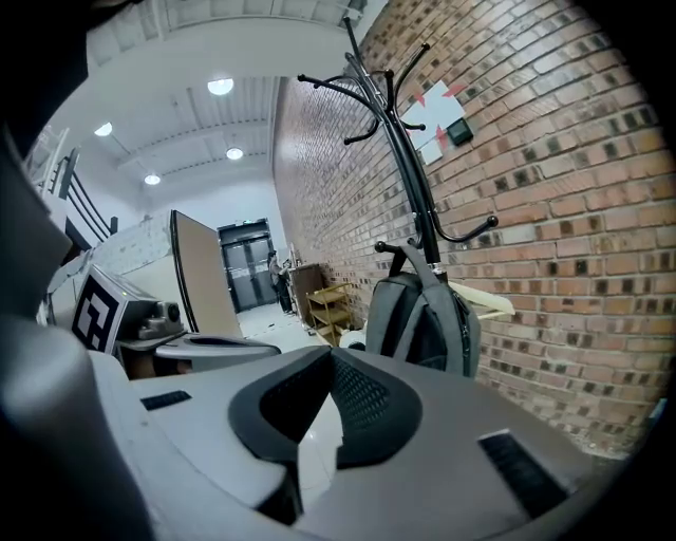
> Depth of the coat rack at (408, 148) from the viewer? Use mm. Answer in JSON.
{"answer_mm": 289}
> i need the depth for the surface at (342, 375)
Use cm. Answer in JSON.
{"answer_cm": 9.1}
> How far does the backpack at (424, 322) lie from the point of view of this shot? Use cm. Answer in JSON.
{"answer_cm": 20.8}
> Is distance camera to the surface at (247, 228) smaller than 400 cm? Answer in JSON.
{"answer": false}
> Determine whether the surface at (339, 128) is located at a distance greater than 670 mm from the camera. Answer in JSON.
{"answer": true}
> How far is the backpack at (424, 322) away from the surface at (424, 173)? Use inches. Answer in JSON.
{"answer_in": 11.8}
